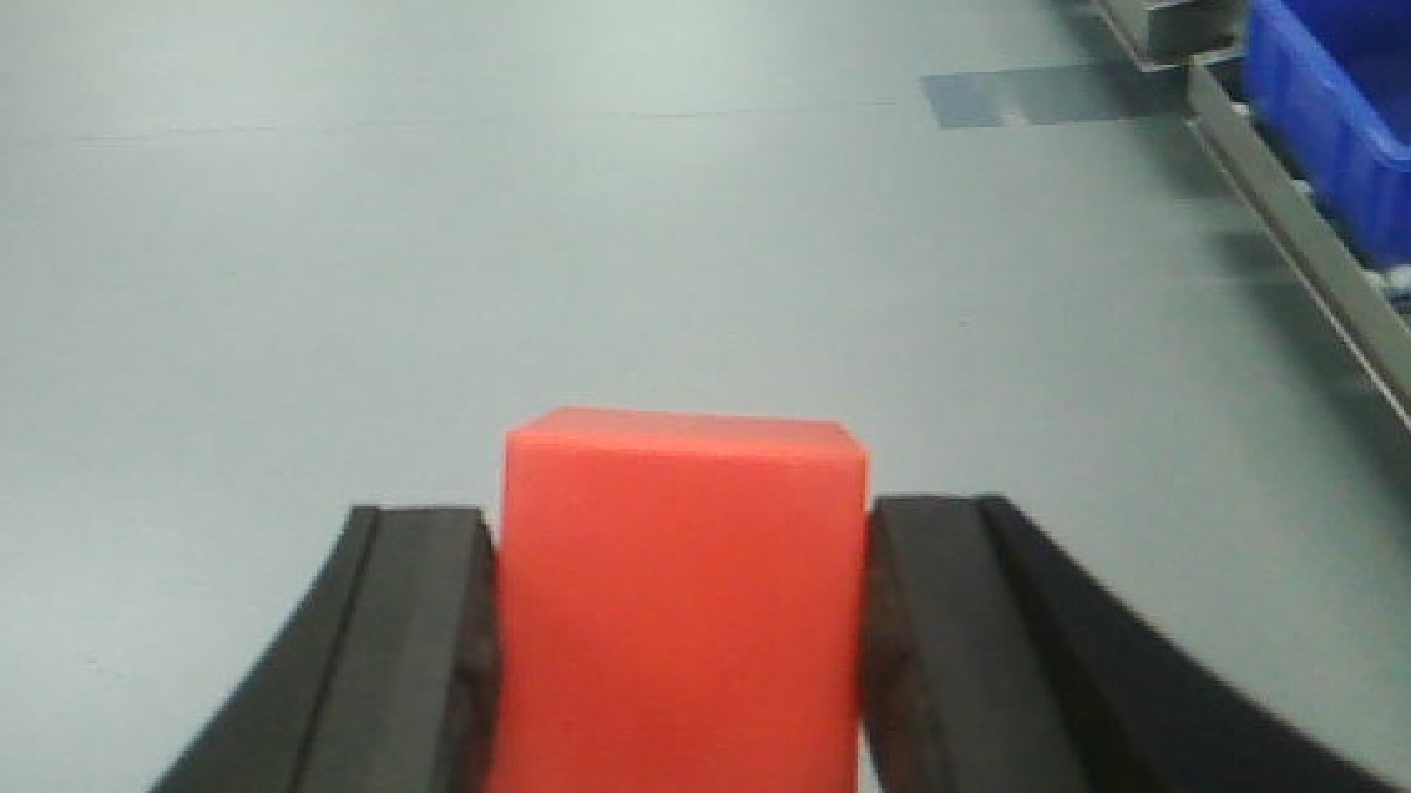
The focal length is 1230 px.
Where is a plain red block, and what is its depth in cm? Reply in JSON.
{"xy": [679, 552], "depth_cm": 10.5}
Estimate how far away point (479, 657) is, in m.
0.10
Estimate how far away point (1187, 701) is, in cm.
8.0
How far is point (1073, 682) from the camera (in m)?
0.09
